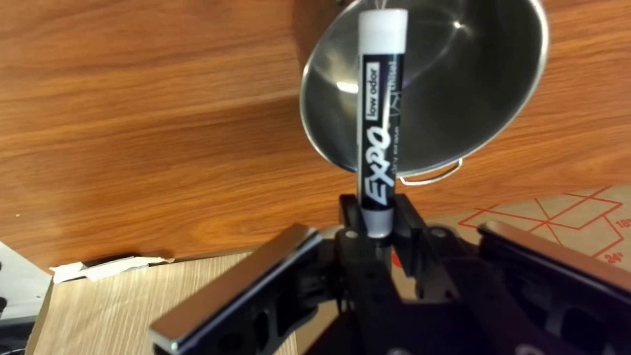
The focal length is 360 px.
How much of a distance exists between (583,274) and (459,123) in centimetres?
8.3

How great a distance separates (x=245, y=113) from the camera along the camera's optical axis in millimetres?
212

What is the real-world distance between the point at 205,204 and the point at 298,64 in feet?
0.44

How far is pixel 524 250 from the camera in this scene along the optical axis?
0.366 feet

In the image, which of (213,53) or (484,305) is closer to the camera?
(484,305)

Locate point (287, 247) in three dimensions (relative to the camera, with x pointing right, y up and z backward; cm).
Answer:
(-0.9, -2.2, -11.8)

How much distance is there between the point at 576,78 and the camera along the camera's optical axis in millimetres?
225

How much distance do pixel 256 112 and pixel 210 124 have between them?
2.8cm

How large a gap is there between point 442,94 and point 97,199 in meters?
0.23

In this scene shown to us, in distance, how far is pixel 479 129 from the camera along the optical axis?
153 mm

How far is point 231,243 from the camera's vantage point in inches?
12.59

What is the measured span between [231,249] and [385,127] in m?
0.23

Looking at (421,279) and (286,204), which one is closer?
(421,279)

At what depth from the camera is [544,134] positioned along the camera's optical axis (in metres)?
0.27

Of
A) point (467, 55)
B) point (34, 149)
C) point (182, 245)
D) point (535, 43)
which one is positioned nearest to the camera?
point (535, 43)

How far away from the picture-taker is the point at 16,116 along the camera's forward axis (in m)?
0.19

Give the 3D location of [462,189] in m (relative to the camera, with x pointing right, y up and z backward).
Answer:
(0.122, -0.009, -0.304)

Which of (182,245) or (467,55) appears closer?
(467,55)

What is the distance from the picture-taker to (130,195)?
25.3 cm

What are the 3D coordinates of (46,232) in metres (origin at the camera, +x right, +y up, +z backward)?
(-0.203, -0.040, -0.272)

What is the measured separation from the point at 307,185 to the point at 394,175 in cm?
12.9

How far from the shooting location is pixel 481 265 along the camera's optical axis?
0.10 m

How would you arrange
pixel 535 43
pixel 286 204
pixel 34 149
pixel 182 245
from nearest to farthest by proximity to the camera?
pixel 535 43
pixel 34 149
pixel 286 204
pixel 182 245
